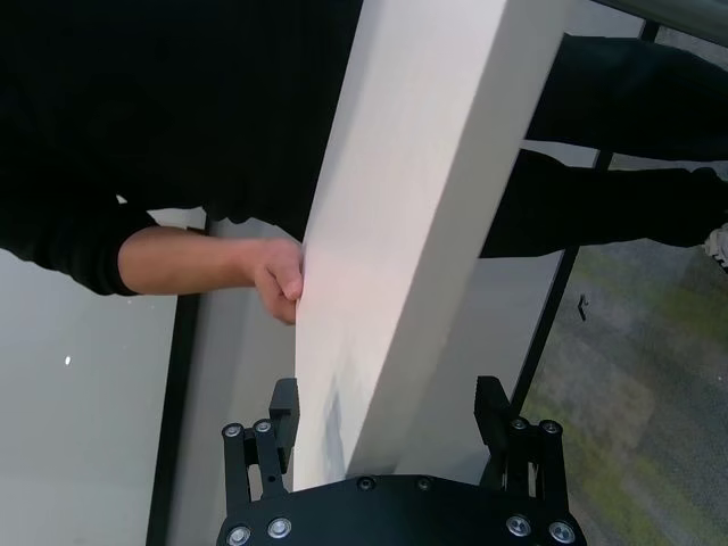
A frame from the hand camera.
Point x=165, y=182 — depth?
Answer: 51.8cm
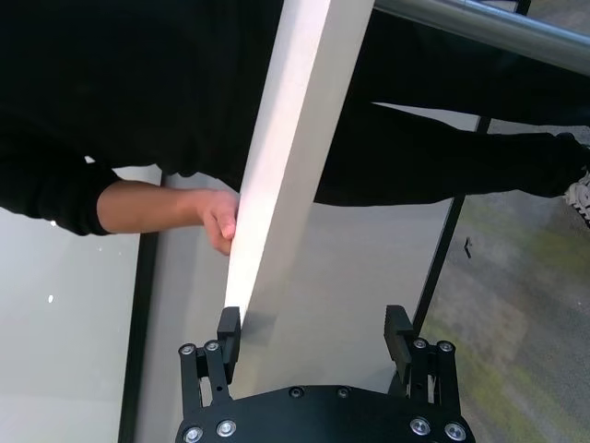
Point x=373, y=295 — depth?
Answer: 133.8cm
